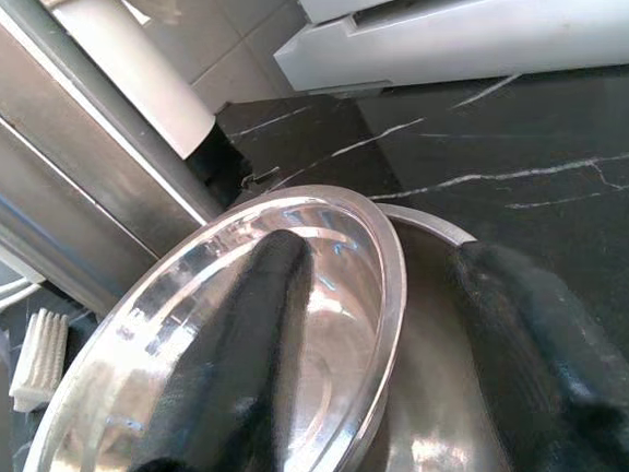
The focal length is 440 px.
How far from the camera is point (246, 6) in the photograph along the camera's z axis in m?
0.565

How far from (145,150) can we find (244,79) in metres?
0.354

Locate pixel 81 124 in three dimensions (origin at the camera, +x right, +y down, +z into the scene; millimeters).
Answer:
(-129, -62, 243)

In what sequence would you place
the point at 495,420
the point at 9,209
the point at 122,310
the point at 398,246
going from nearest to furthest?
the point at 495,420
the point at 398,246
the point at 122,310
the point at 9,209

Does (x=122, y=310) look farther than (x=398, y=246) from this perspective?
Yes

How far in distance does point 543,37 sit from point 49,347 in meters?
0.393

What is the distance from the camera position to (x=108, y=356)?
7.47 inches

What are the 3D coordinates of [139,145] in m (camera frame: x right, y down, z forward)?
(-0.105, -0.055, 0.263)

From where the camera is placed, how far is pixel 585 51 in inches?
10.20

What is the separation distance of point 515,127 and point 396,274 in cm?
15.7

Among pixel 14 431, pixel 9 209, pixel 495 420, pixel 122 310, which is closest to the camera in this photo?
pixel 495 420

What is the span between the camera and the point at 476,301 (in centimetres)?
8.0

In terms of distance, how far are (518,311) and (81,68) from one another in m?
0.256

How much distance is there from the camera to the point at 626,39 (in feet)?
0.786

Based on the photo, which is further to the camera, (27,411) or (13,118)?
(27,411)

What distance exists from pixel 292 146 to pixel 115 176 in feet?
0.497

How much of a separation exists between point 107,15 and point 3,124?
6.17 inches

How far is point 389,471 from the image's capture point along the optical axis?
0.447ft

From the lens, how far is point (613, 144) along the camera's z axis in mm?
186

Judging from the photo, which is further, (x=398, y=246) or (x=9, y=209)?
(x=9, y=209)

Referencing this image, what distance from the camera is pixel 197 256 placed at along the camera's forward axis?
207mm

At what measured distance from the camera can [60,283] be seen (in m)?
0.269

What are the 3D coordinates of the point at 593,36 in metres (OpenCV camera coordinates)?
(0.164, -0.117, 0.251)
